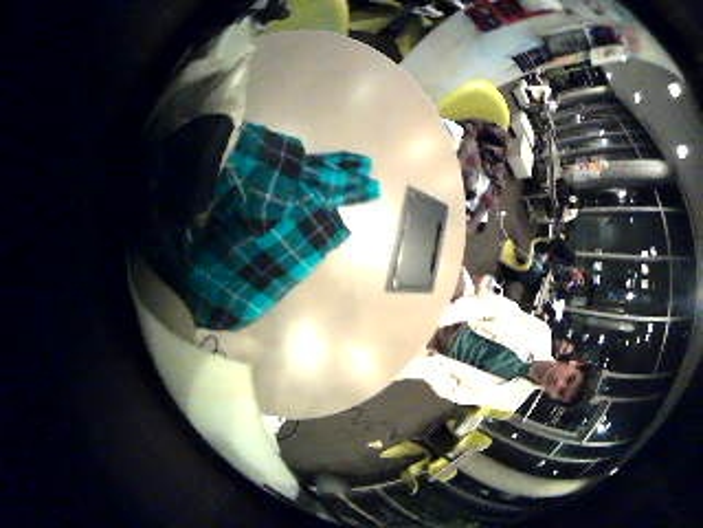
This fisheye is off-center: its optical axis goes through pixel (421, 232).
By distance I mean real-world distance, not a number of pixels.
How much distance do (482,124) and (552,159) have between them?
2.807m

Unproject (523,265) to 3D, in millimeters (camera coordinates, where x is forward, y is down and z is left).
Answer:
(1842, 407, -1274)

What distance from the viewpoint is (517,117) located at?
2311mm

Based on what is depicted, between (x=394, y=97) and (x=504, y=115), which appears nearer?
(x=394, y=97)

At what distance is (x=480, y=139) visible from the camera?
0.676 meters

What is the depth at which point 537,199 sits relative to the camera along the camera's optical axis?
8.968ft

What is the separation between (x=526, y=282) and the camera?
6.185 feet

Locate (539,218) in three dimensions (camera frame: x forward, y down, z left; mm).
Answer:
(2831, -268, -2318)

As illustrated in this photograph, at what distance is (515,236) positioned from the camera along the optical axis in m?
2.502

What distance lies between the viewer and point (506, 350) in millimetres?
554

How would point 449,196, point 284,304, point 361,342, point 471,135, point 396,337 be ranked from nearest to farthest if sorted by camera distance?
point 284,304 < point 361,342 < point 396,337 < point 449,196 < point 471,135

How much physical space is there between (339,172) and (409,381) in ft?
5.899

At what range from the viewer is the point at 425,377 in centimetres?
59.2

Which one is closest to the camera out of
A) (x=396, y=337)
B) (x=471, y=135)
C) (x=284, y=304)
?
(x=284, y=304)

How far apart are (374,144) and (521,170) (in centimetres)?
263.4

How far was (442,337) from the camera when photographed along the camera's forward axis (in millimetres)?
659

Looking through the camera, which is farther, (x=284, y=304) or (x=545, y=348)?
(x=545, y=348)

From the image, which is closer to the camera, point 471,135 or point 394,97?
point 394,97

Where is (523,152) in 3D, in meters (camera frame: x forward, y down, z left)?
(2.136, -1.224, -1.570)

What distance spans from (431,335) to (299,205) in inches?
16.94

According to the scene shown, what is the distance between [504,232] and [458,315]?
73.95 inches

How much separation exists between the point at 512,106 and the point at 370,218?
4.375 metres

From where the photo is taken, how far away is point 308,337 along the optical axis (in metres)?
0.222
